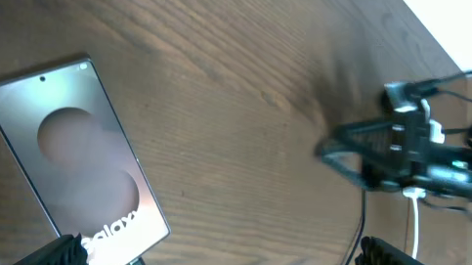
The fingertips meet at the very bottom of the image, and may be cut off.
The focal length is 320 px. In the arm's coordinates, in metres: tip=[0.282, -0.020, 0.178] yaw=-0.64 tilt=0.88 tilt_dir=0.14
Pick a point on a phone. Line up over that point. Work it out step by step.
Phone: pixel (48, 106)
Spot straight below the gripper: (67, 207)
Error right in the image ≈ -0.019 m
Error up in the image ≈ 0.072 m
Image right, in the arm's axes = (cos(yaw), sin(yaw)) = (cos(-0.64), sin(-0.64)) = (0.802, -0.597)
Image up, in the arm's axes = (-sin(yaw), cos(yaw)) = (0.597, 0.802)
Move = error right · image right + error up · image up = -0.019 · (0.802, -0.597) + 0.072 · (0.597, 0.802) = (0.028, 0.069) m
Goal = tip + move = (0.282, -0.020) + (0.028, 0.069) = (0.310, 0.049) m
Length of the move = √(0.028² + 0.069²) = 0.074 m
Already lined up (within 0.02 m)? 0.074 ≥ 0.02, so no
